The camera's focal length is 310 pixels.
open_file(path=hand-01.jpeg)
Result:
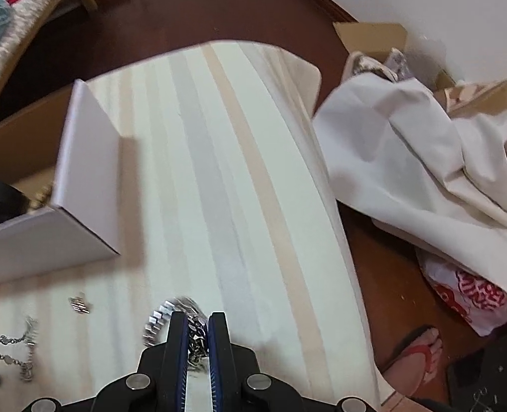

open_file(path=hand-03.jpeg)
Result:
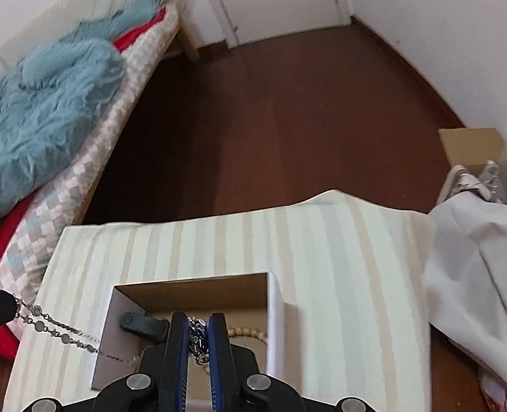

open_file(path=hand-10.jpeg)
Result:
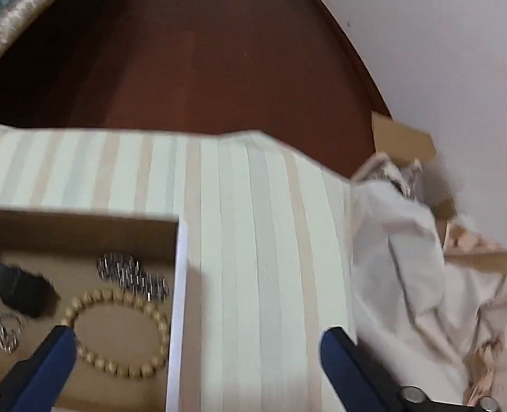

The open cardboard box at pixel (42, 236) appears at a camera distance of 18.5 cm.
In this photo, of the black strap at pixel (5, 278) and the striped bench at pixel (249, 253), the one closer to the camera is the black strap.
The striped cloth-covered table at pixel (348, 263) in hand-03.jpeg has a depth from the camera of 33.8 cm.
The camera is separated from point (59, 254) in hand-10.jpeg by 21.1 cm.
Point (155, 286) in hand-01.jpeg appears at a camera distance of 18.4 cm.
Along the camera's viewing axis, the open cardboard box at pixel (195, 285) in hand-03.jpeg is 29.6 cm out.
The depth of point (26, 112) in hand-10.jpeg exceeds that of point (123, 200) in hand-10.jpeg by 56.7 cm.
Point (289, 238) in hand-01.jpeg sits 19.3 cm from the camera.
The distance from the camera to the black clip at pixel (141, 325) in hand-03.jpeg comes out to 28.6 cm.
